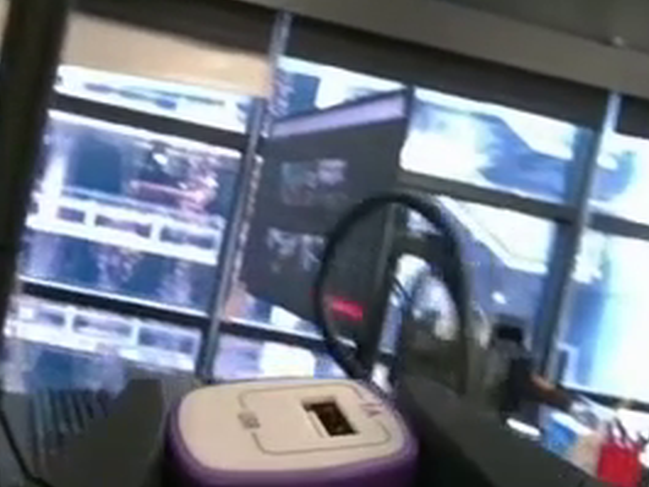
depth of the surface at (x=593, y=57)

Approximately 3.499 m.

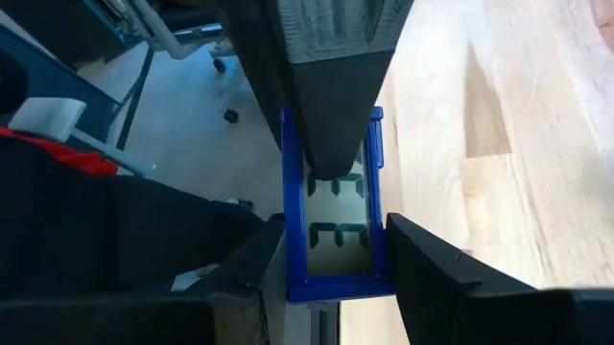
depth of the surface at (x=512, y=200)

Approximately 0.218 m.

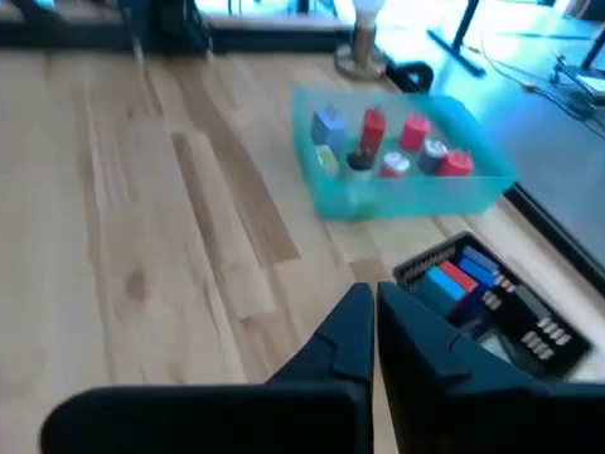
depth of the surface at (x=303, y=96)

Approximately 0.545 m.

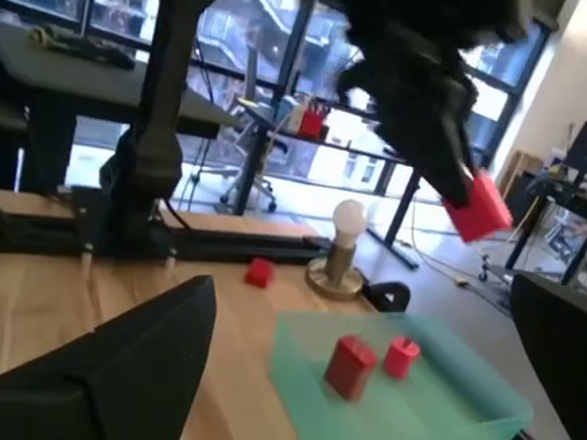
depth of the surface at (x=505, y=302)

Approximately 3.095 m.

